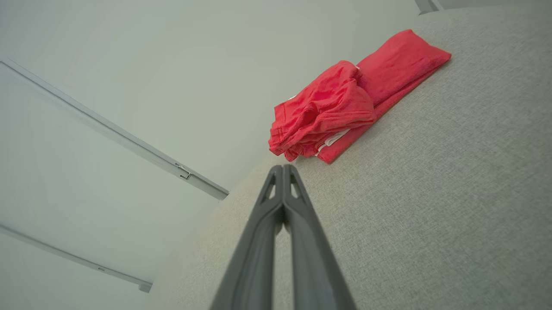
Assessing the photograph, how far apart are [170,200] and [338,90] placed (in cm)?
87.1

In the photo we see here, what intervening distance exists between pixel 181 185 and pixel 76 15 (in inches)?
24.29

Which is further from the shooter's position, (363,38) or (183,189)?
(183,189)

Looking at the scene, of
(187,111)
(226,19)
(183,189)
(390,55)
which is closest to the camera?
(390,55)

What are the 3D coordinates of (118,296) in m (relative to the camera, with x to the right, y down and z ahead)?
(-0.820, 0.742, 1.067)

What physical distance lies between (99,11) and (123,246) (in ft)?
3.282

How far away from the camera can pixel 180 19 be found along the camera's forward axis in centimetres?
57.2

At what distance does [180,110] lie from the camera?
710mm

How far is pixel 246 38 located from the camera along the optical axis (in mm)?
603

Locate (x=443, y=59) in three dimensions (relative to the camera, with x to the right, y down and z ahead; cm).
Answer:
(18.8, -10.6, 23.2)

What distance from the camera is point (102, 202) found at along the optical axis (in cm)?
86.6

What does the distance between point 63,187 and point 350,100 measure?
109.9 centimetres

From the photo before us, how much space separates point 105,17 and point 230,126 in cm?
45.7

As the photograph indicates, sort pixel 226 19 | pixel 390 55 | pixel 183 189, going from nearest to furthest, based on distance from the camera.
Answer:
pixel 390 55, pixel 226 19, pixel 183 189

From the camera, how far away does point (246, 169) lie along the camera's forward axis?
86.3 centimetres

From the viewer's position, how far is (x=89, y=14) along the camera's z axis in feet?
1.783

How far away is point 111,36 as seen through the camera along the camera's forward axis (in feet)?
1.891

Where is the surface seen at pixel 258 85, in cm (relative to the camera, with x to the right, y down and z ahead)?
(-5.5, -22.0, 68.4)

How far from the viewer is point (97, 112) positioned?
0.676 meters

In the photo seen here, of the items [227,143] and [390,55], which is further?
[227,143]

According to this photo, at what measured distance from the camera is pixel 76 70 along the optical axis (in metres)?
0.609

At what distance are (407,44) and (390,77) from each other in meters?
0.042

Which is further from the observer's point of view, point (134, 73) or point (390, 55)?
point (134, 73)
